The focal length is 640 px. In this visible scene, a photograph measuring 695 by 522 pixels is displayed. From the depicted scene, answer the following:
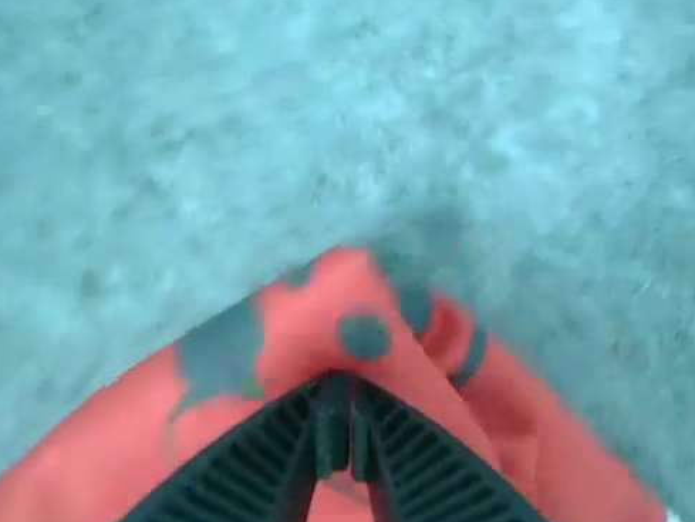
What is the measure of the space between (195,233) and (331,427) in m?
0.058

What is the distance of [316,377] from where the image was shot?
0.130 metres

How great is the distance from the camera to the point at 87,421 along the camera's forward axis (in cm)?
13.3

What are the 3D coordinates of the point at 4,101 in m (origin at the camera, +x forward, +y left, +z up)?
(0.143, 0.072, 0.034)

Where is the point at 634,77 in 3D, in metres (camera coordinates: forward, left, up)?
(0.148, -0.067, 0.043)

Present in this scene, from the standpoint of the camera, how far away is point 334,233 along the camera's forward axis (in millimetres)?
151

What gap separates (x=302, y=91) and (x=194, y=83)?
0.023 meters

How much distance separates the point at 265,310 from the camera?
0.132 meters

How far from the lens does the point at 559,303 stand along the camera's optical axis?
156mm

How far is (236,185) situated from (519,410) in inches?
3.20

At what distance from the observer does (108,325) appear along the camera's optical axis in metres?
0.151

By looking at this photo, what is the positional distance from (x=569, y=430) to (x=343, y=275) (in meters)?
0.066

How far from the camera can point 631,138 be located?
15.1 centimetres

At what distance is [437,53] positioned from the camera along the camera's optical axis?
0.479 feet

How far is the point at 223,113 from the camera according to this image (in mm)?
146

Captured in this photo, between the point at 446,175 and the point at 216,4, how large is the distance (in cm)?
6.2

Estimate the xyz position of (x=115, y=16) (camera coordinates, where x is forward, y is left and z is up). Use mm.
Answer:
(142, 49, 51)
